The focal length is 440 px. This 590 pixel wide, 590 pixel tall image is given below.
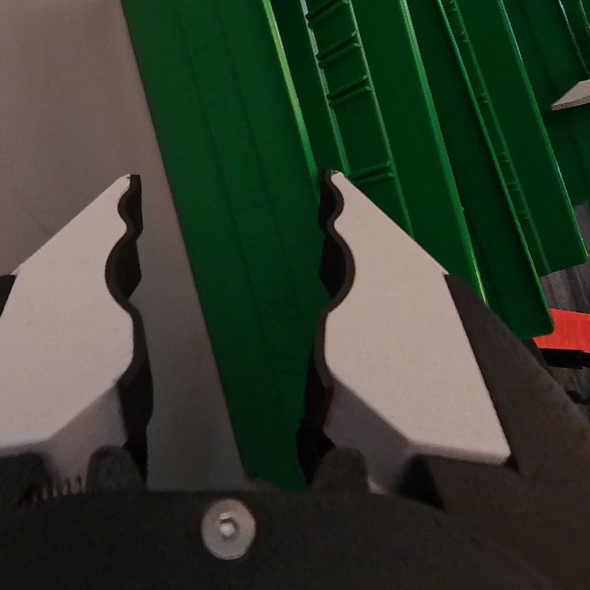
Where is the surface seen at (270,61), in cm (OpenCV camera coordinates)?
(-0.9, -8.2, 14.3)

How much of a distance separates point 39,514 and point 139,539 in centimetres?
1.2

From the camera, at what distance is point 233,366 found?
0.220m

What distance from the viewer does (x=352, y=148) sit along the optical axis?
0.233m

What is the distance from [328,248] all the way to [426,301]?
2.6 centimetres

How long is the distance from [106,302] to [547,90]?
18.97 inches

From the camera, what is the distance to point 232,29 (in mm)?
149

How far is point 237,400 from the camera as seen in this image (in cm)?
22.8

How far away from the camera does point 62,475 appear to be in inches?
2.59

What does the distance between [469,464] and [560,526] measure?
11 millimetres

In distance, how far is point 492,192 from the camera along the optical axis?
277mm

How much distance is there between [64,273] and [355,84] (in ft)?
0.613

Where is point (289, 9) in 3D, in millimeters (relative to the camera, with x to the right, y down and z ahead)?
(-4, -159, 225)

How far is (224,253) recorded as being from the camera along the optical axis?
0.198 meters

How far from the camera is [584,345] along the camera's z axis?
1.850 m

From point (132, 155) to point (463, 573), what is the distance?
20.6cm

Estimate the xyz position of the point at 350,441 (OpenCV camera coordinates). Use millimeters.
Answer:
(8, 22, 76)

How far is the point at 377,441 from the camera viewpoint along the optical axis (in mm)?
72
